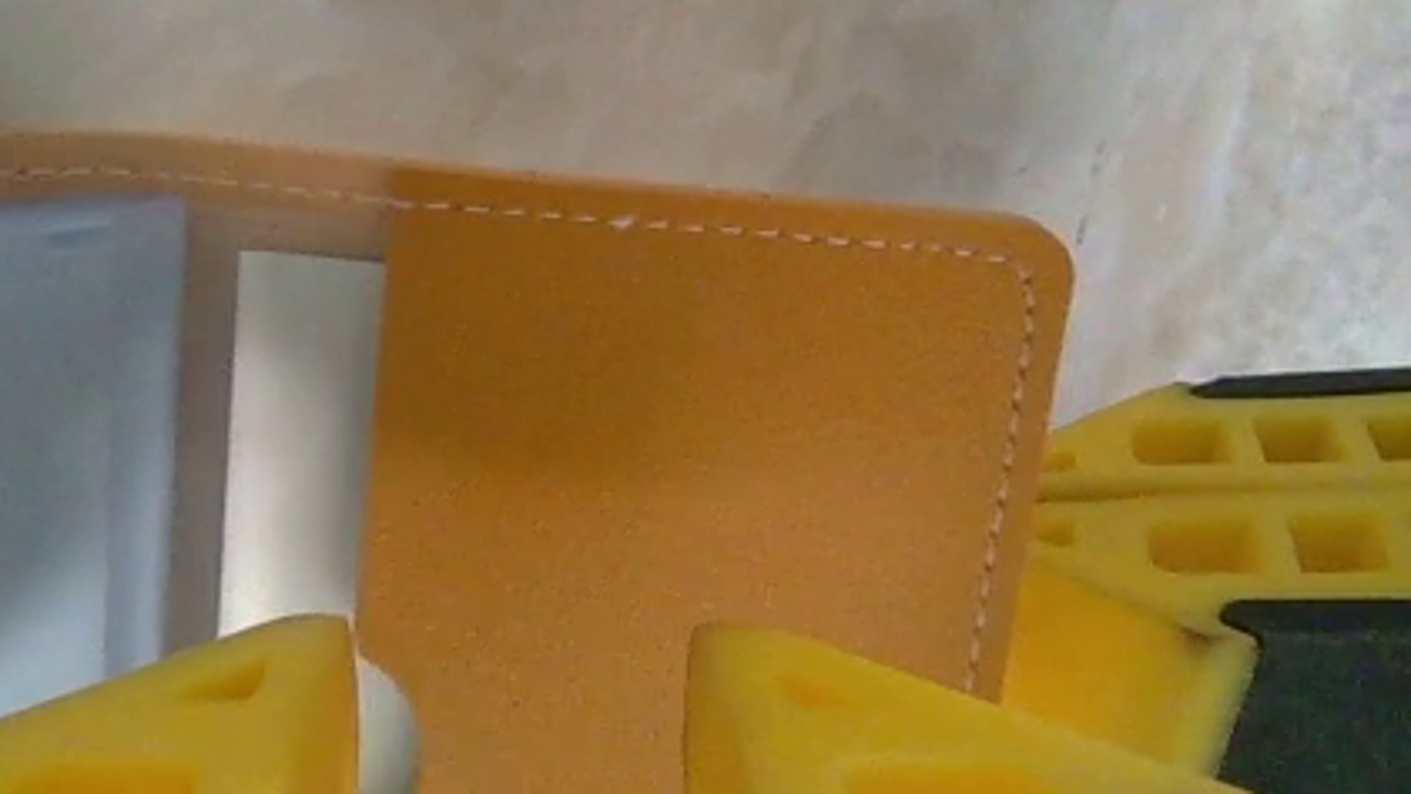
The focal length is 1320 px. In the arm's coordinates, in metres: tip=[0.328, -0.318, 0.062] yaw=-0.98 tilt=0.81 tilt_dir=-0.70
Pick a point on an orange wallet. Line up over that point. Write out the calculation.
Orange wallet: at (671, 413)
Spot straight below the gripper: (308, 562)
Offset right in the picture ≈ 0.023 m
Offset up in the picture ≈ 0.013 m
Picture right, in the arm's axes = (cos(yaw), sin(yaw)) = (cos(-0.98), sin(-0.98)) = (0.557, -0.830)
Picture up, in the arm's axes = (-sin(yaw), cos(yaw)) = (0.830, 0.557)
Move = offset right × picture right + offset up × picture up = 0.023 × (0.557, -0.830) + 0.013 × (0.830, 0.557) = (0.024, -0.012) m
Target = tip + move = (0.328, -0.318) + (0.024, -0.012) = (0.352, -0.330) m
Length of the move = √(0.024² + (-0.012)²) = 0.027 m
Lined up before moving (within 0.02 m)? 0.027 ≥ 0.02, so no
